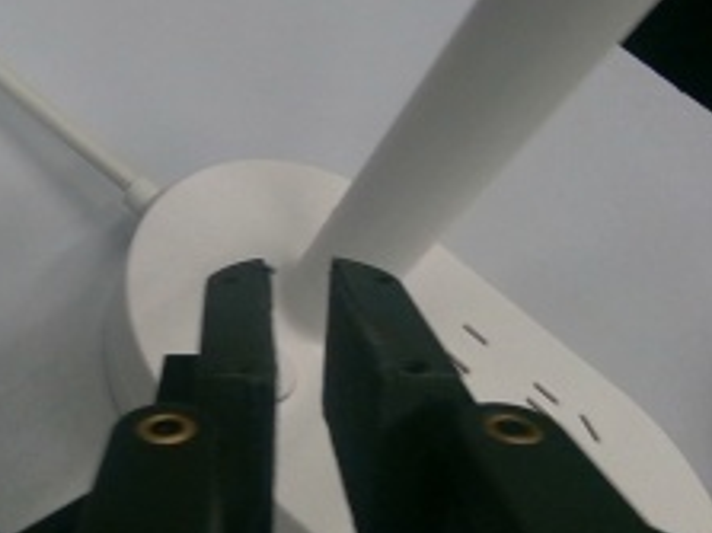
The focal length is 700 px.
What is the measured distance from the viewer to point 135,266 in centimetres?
16.1

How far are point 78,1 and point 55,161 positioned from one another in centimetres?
8.6

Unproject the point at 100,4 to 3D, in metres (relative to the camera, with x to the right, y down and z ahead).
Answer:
(-0.099, -0.102, 0.258)

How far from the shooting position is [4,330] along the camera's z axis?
0.167m

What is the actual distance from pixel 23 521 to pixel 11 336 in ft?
0.156

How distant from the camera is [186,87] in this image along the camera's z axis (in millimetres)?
252

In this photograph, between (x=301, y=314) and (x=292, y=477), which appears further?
(x=301, y=314)

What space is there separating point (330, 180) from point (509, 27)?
0.103 metres

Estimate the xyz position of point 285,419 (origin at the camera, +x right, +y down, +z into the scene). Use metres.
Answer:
(-0.016, 0.034, 0.155)

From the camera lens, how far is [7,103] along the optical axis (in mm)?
209

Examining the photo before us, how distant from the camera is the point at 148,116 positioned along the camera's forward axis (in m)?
0.235

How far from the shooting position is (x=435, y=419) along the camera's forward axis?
0.258ft

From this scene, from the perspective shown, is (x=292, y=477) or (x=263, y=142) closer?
(x=292, y=477)

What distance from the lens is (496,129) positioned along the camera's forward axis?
0.408 feet

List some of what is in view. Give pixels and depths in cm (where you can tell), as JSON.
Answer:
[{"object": "stem", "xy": [490, 84], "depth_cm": 11.9}, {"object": "small round button", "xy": [285, 381]}]

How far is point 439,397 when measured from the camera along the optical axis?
7.9 cm

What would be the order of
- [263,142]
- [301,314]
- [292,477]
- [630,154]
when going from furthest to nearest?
1. [630,154]
2. [263,142]
3. [301,314]
4. [292,477]

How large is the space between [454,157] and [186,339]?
0.235 feet
